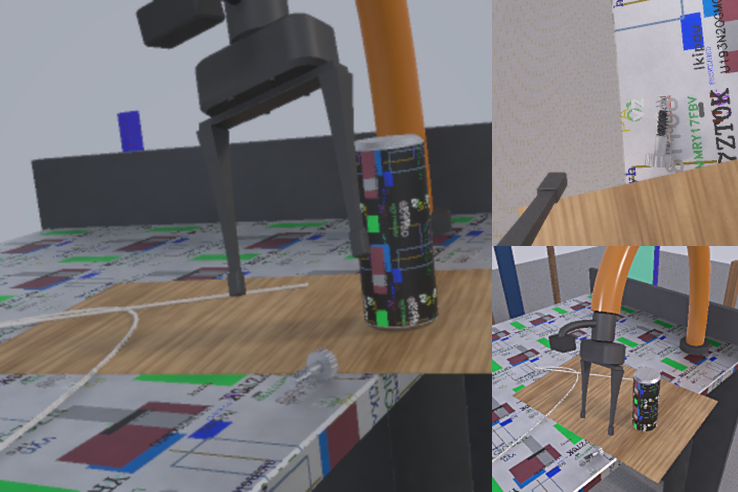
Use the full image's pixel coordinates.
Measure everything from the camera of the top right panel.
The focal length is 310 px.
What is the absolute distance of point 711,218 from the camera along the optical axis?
0.20 meters

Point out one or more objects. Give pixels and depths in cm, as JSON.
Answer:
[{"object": "bolt", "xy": [659, 146], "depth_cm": 20.8}]

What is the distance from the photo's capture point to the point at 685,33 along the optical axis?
216 millimetres

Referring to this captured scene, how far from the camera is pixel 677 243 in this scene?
21.3 centimetres

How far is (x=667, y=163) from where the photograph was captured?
0.20 m

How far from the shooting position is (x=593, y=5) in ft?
4.13

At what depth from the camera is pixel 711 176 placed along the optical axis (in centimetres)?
20.5
